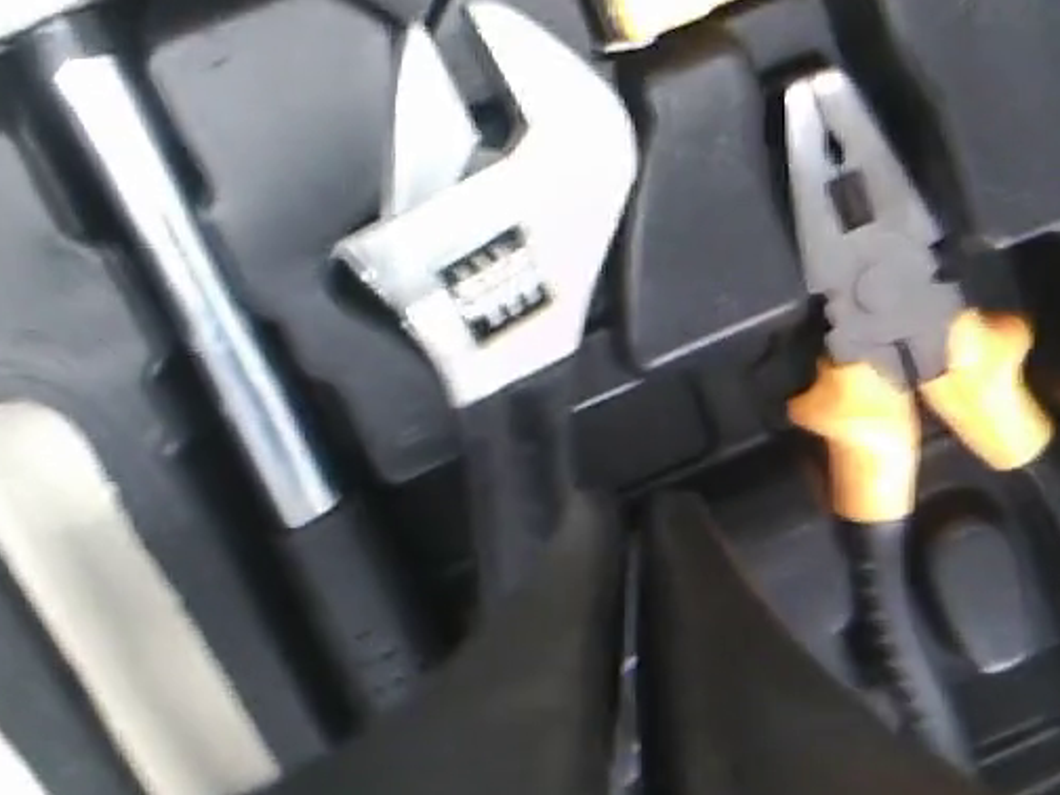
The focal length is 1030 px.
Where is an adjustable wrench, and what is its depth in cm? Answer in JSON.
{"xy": [484, 259], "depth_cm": 16.6}
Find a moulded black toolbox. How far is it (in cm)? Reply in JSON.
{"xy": [1050, 24], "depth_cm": 16.8}
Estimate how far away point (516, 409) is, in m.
0.17
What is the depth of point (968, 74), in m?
0.17
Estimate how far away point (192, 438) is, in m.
0.17
